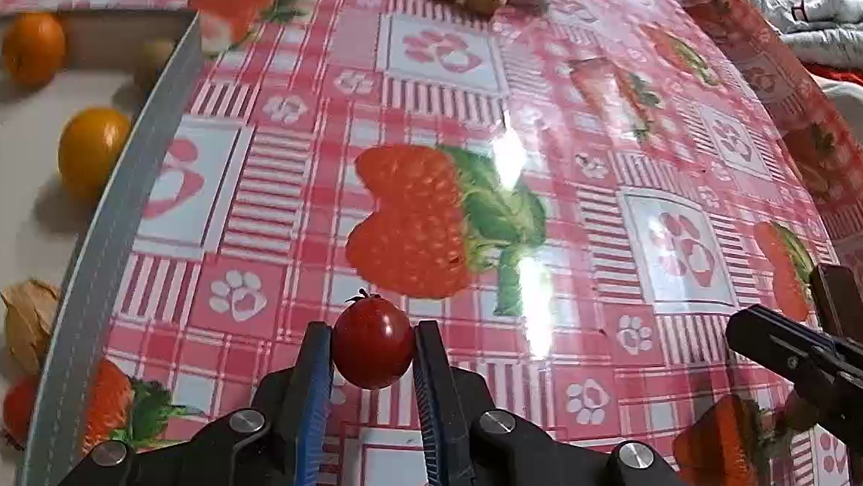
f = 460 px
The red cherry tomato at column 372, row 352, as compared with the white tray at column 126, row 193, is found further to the right in the image.
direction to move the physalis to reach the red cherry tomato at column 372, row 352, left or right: right
